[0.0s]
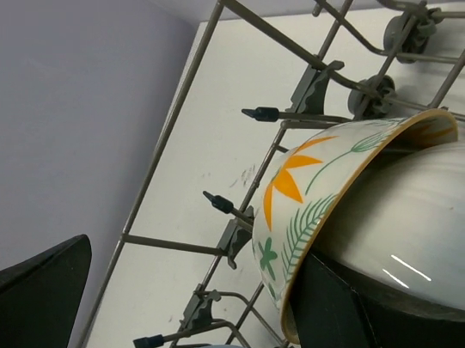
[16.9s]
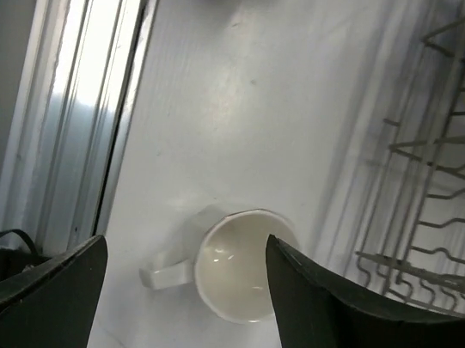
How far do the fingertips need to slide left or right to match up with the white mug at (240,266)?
Right 1.8 inches

